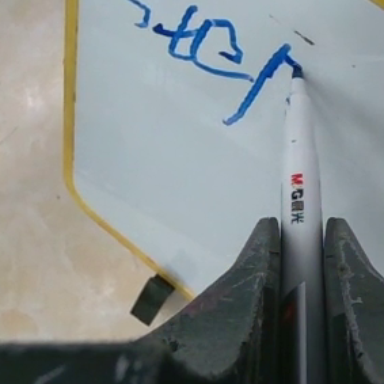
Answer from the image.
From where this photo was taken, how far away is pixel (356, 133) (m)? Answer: It's 0.175 metres away.
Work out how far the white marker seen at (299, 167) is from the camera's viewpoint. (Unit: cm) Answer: 14.6 centimetres.
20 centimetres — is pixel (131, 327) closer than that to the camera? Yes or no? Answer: no
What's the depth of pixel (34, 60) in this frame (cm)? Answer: I'd estimate 37.7 centimetres.
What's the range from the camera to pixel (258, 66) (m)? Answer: It's 0.186 metres away.
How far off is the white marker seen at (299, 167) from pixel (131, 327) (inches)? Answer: Straight line: 9.0 inches.
